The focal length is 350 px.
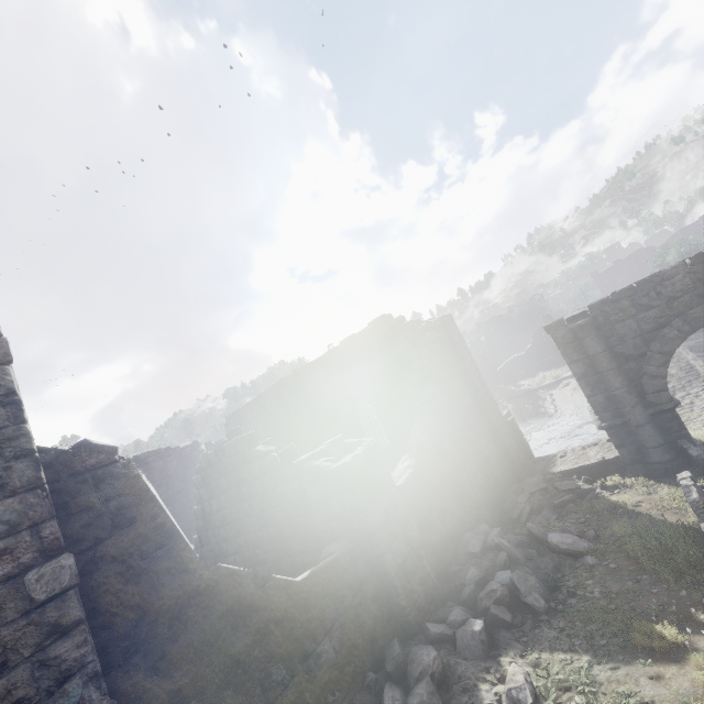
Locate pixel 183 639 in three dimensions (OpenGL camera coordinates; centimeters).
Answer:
(-202, -344, -421)

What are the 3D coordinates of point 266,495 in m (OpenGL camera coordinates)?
(-2.15, -3.61, -8.86)

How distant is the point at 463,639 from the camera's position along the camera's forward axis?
579cm

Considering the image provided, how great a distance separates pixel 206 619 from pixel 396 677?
10.8 feet

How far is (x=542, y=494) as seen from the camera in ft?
38.0

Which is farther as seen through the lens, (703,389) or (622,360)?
(703,389)

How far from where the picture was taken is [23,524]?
3.50 metres

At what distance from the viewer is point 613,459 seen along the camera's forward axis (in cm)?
1189

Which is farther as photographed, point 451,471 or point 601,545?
point 451,471

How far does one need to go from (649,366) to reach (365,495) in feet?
33.3

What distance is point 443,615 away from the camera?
6965mm

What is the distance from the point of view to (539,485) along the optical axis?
464 inches

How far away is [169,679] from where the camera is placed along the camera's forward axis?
13.0 ft

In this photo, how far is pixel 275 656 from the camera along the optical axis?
191 inches

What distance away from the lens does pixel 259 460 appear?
890 centimetres

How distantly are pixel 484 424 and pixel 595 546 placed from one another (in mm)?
6756

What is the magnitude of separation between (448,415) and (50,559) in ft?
36.2

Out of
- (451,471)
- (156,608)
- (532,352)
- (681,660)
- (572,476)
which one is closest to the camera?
(156,608)

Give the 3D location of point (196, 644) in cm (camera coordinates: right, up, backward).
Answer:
(-189, -356, -429)

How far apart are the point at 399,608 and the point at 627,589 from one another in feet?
13.3

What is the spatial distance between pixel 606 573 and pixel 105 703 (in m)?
8.28

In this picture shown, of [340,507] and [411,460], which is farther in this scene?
[411,460]

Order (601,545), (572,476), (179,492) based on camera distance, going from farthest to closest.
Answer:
(179,492) → (572,476) → (601,545)
